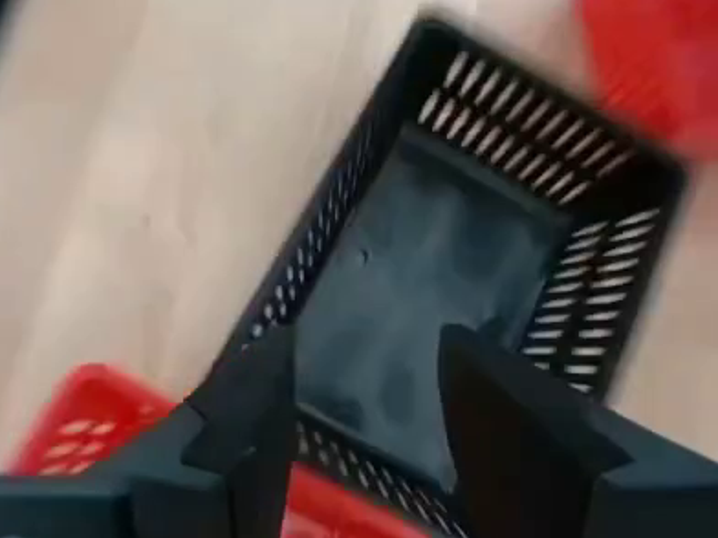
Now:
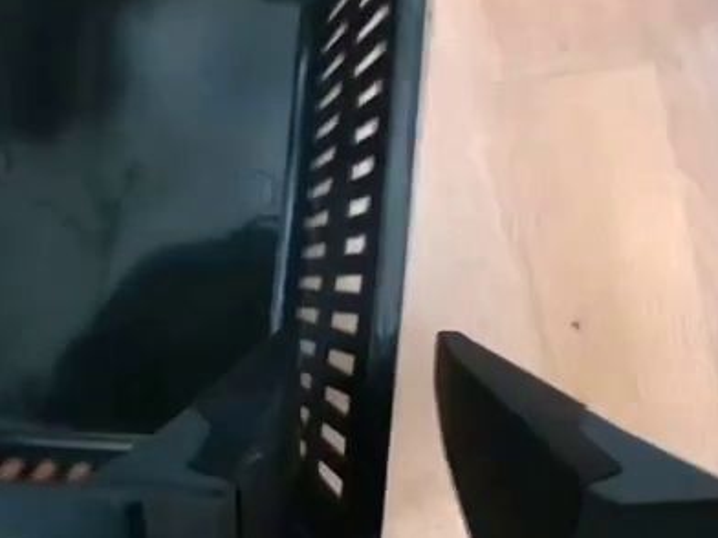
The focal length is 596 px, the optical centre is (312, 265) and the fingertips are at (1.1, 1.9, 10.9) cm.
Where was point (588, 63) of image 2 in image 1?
[702, 344]
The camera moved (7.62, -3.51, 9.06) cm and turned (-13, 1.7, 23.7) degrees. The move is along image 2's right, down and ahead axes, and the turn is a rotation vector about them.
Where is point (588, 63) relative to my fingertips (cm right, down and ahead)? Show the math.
In image 1: (702, 344)
Lens distortion: too large to triangulate
Estimated depth ≈ 15.8 cm
Right of the camera = (x − centre x) × depth / focal length = (588 − 312) × 15.8 / 596 = 7.3 cm
Down from the camera = (y − centre y) × depth / focal length = (63 − 265) × 15.8 / 596 = -5.4 cm
Offset = (right, down, depth) − fingertips = (7.3, -5.4, 15.8) − (1.1, 1.9, 10.9) = (6.2, -7.3, 4.9) cm
Would closing now pinch that exact spot? no
